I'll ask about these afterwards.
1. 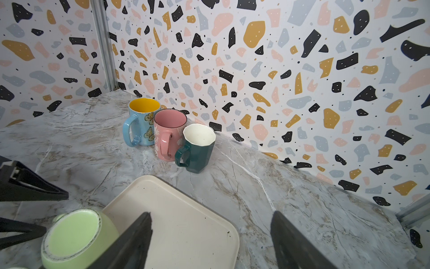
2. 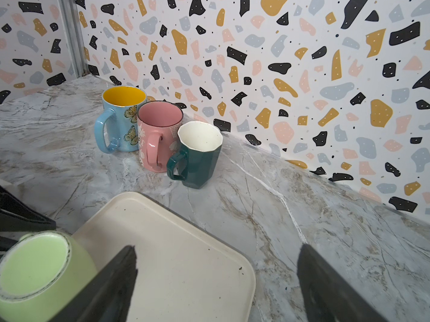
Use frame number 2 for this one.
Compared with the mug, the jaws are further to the right in the image.
